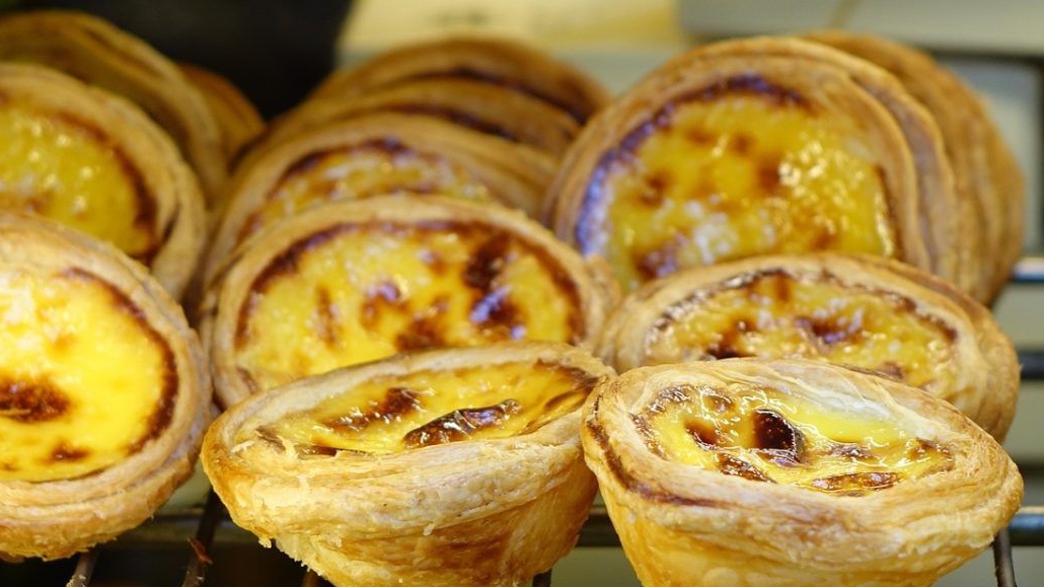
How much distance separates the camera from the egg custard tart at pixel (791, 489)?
It's about 351mm away.
